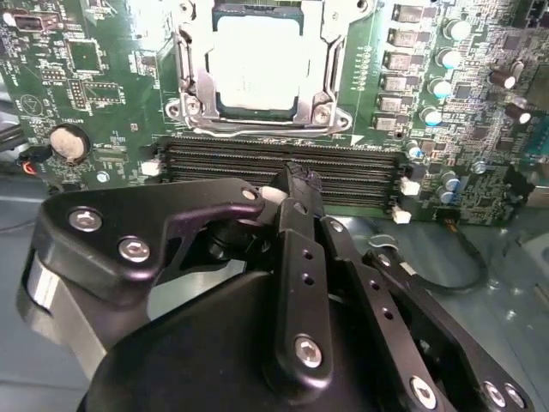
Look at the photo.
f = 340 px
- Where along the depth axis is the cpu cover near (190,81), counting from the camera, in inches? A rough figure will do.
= 7
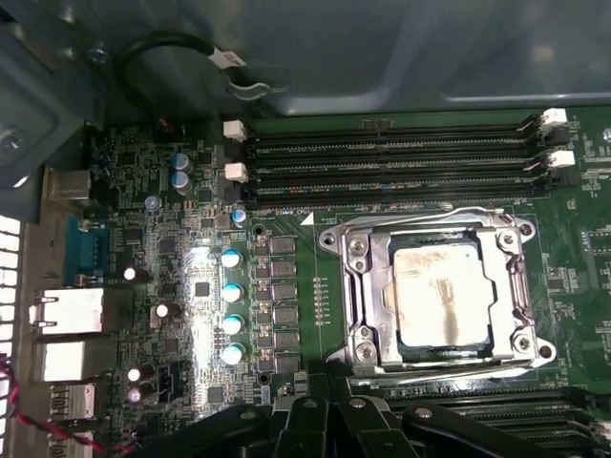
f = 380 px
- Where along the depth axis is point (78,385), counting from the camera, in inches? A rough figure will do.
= 6
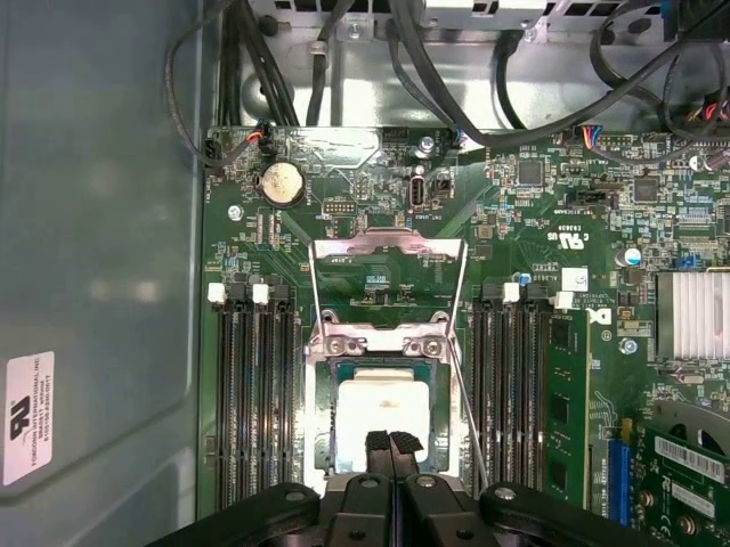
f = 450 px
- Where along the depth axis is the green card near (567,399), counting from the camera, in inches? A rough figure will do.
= 8
